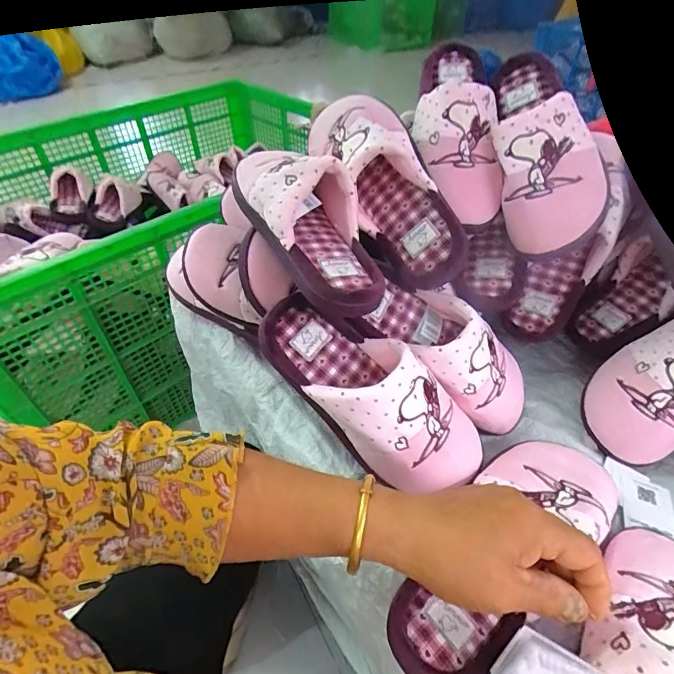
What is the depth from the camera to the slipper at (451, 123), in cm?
46.1
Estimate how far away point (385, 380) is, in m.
0.338
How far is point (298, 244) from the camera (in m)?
0.359
